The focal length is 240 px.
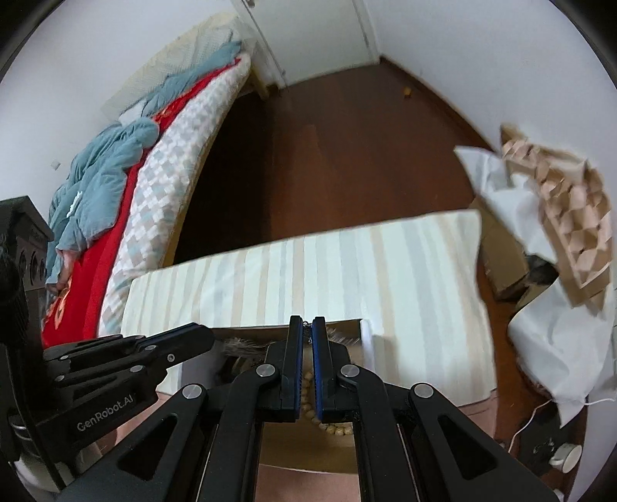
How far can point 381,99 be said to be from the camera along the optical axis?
1153 millimetres

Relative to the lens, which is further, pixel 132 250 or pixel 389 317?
pixel 132 250

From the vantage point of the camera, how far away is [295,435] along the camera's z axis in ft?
0.651

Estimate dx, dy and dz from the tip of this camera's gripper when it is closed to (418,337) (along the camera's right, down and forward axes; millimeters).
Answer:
(109, 37, 78)

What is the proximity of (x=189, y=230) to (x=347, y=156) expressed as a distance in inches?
33.82

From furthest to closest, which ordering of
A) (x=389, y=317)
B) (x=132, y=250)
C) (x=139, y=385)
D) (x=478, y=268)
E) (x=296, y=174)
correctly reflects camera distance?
(x=296, y=174) → (x=478, y=268) → (x=132, y=250) → (x=389, y=317) → (x=139, y=385)

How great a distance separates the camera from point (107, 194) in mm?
470

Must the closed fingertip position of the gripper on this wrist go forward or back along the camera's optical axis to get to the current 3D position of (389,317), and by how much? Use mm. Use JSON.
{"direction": "forward", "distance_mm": 98}

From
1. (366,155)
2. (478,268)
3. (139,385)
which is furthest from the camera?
(366,155)

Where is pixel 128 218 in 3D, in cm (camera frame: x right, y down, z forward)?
(-46.1, -11.5, 48.4)

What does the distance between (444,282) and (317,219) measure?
69.5 centimetres

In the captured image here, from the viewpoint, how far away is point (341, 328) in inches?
7.47

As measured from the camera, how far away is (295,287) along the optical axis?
0.911ft

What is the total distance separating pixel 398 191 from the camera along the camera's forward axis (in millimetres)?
825

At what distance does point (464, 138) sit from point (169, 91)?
1933 millimetres

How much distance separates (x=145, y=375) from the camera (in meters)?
0.085

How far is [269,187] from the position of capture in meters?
1.060

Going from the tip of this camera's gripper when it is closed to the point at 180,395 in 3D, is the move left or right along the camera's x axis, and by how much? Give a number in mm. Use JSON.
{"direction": "left", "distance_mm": 40}

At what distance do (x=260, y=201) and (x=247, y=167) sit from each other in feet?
1.056

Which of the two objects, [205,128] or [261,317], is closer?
[261,317]

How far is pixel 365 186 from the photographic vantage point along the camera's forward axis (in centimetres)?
88.6

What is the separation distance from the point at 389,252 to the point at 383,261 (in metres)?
0.013

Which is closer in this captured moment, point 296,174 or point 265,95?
point 296,174

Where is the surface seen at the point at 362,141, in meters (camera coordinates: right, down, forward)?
(0.269, -0.581, 1.013)

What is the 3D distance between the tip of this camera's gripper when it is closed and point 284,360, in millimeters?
44

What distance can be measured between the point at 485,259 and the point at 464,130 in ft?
2.429

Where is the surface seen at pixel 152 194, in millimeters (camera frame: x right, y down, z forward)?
(-407, -182, 513)
